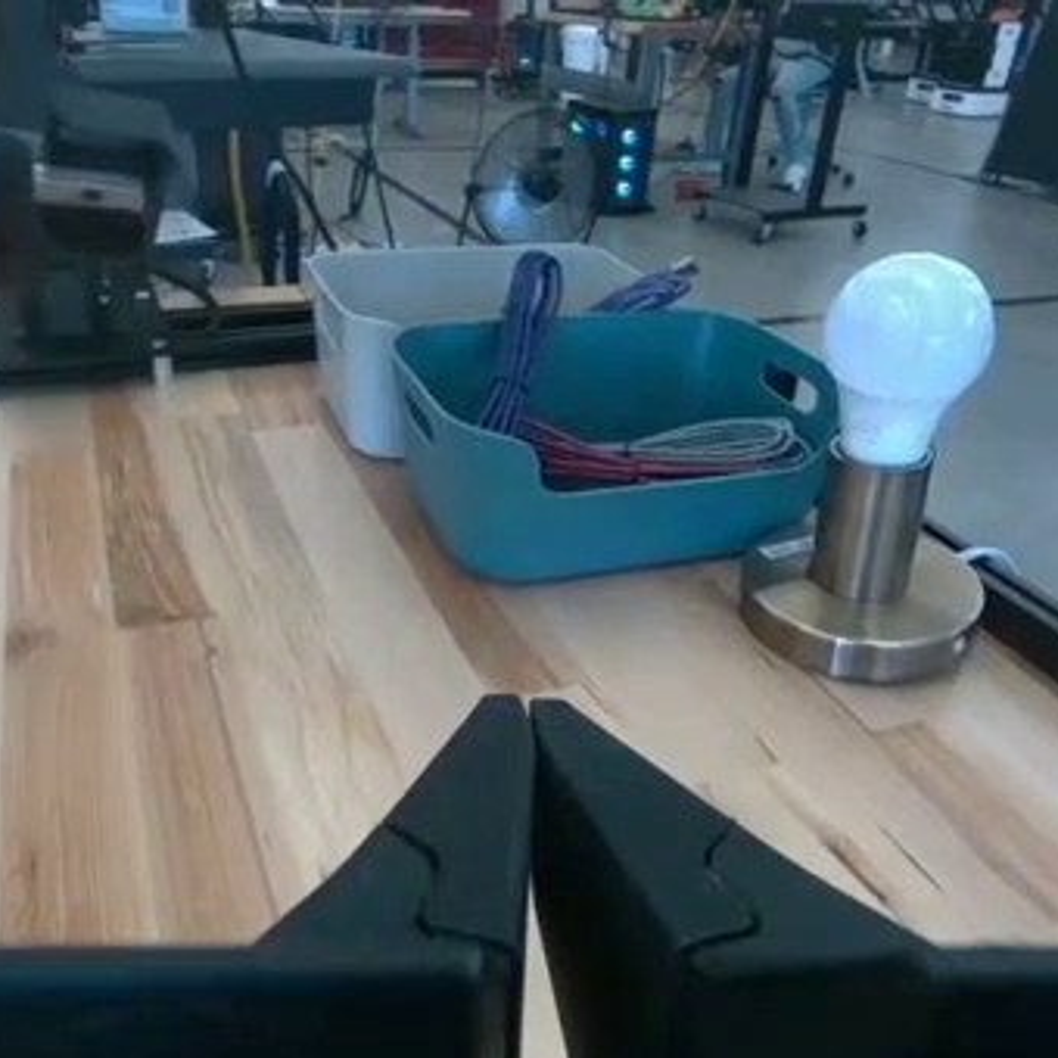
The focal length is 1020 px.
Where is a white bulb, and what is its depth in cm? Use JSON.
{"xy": [910, 325], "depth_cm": 35.3}
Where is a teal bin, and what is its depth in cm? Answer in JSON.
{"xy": [655, 371], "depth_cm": 55.6}
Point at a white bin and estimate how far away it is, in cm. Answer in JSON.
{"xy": [384, 290], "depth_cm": 63.5}
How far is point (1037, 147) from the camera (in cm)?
490.5
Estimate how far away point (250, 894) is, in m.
0.301
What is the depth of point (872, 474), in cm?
38.6
